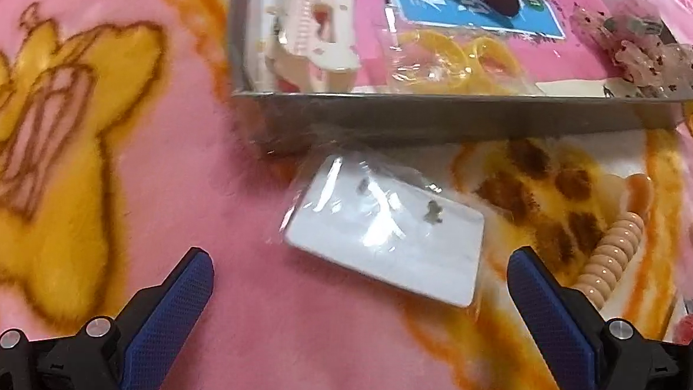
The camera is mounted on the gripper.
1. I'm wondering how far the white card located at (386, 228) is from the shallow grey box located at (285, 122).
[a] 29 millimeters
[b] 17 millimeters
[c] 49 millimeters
[c]
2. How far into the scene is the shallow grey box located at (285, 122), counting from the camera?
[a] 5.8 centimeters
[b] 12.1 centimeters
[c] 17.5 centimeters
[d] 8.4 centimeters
[b]
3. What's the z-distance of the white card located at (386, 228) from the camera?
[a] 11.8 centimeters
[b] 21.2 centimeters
[a]
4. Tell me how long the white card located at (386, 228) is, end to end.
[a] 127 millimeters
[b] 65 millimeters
[b]
